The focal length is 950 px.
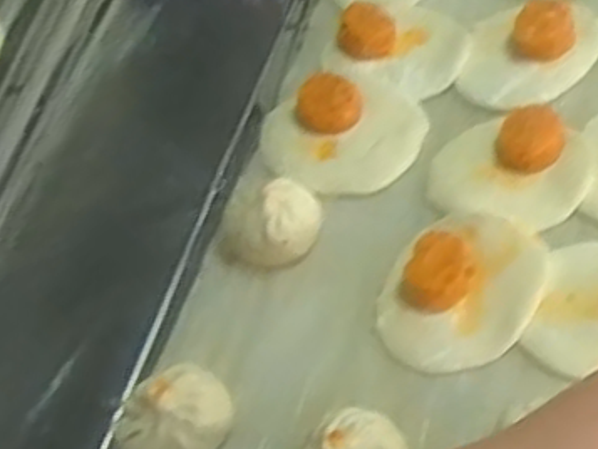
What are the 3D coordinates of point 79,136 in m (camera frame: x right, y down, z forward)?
(-0.172, -0.073, 0.829)

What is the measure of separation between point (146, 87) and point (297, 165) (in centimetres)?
27.1

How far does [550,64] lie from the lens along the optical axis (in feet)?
1.99

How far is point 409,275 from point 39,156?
1.264 feet

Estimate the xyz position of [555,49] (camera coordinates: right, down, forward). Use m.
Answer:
(0.166, -0.115, 0.603)

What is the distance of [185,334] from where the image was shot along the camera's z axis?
1.887ft

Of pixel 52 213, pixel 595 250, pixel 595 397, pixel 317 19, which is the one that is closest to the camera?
pixel 595 397

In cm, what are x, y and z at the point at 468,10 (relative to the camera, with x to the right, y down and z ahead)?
(11.9, -15.2, 66.6)

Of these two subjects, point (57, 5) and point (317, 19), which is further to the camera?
point (57, 5)

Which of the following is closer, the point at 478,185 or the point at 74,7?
the point at 478,185

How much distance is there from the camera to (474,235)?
544 mm

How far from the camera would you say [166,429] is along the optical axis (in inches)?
19.88

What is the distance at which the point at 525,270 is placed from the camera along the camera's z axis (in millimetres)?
525

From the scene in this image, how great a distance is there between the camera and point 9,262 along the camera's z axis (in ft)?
2.51

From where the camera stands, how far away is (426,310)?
1.743 ft

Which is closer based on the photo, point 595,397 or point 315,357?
point 595,397

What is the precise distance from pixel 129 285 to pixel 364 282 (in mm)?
213

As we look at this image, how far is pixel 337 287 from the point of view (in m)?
0.57

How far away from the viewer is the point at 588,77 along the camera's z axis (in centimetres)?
60.5

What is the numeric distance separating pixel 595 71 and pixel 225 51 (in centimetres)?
35.8

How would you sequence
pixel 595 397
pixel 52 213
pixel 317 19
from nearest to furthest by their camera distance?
pixel 595 397
pixel 317 19
pixel 52 213

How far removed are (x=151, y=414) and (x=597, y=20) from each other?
0.38m

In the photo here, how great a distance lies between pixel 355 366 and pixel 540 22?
253 mm
